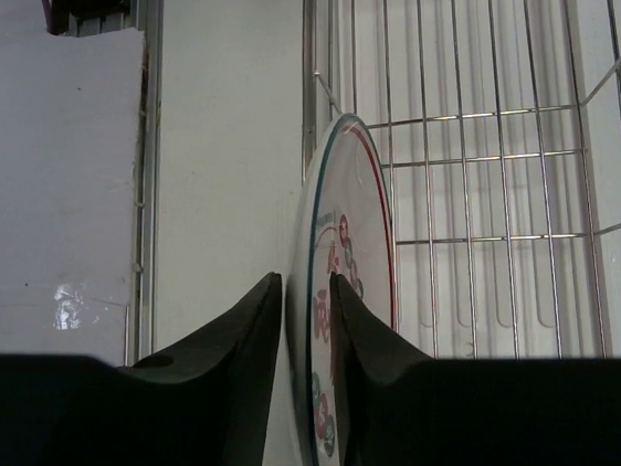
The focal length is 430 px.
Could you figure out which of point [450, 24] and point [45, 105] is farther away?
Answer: Point [45, 105].
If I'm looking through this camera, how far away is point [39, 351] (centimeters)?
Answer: 43.1 centimetres.
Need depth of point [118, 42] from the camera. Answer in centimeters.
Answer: 46.1 centimetres.
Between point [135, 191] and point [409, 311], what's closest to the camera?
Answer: Point [409, 311].
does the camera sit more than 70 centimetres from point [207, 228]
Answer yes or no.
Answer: No.
